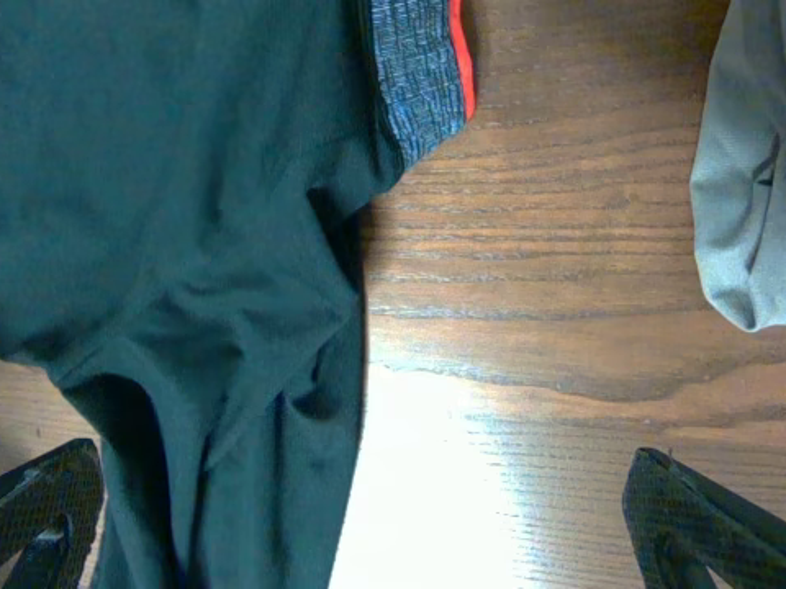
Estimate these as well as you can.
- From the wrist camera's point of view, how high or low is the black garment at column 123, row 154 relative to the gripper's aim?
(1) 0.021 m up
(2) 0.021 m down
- 1
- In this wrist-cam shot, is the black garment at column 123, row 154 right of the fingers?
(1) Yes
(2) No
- 2
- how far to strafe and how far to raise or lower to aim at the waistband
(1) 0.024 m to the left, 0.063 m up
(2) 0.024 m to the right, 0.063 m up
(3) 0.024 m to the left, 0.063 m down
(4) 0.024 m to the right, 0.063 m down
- 2
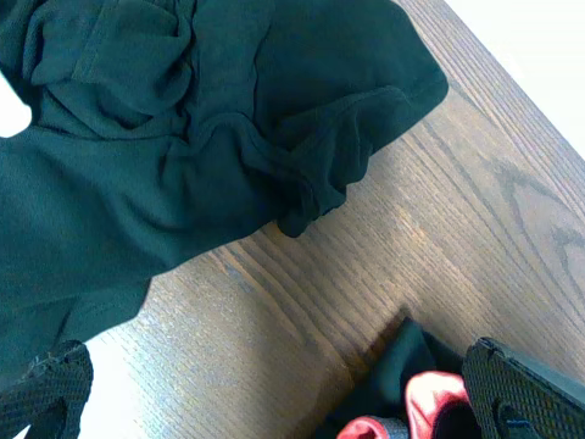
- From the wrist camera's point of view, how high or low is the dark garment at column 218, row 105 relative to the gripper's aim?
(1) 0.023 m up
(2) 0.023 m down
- 1
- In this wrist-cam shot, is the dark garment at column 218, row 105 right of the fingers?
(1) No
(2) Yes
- 1
